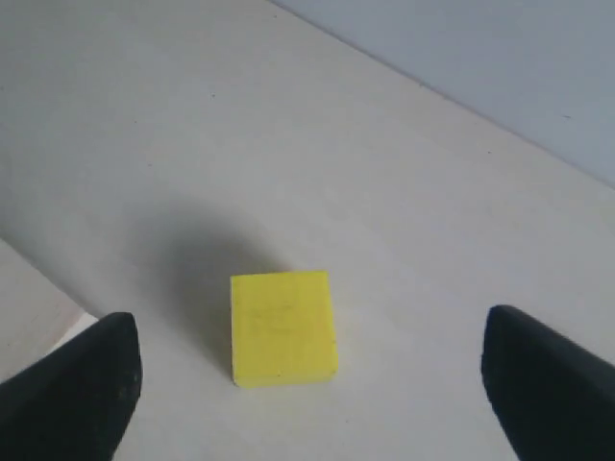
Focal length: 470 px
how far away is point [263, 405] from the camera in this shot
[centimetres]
31.5
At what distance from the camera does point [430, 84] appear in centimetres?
42.9
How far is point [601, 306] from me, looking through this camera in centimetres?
35.4
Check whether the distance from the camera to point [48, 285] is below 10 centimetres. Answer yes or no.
No
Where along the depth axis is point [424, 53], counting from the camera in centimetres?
40.4
